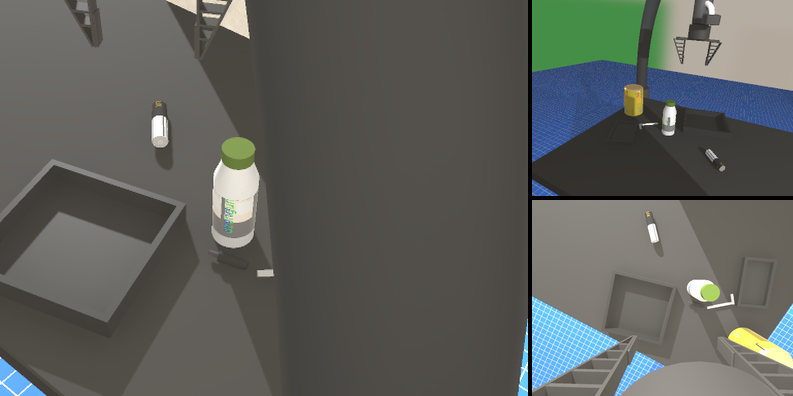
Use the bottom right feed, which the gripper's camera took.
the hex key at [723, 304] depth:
0.337 m
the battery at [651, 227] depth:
0.300 m
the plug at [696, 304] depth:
0.332 m
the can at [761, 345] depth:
0.261 m
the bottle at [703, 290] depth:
0.224 m
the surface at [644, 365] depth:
1.345 m
